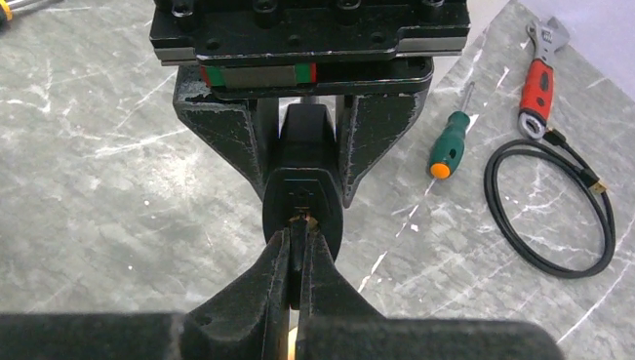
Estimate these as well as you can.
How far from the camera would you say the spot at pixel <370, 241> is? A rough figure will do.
Roughly 33 centimeters

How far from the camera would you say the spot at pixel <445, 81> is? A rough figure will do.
Roughly 46 centimeters

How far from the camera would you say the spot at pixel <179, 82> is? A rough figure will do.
Roughly 12 centimeters

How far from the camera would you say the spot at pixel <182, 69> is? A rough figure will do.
Roughly 12 centimeters

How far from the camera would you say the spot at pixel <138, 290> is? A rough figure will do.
Roughly 25 centimeters

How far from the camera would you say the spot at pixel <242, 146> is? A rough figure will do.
Roughly 14 centimeters

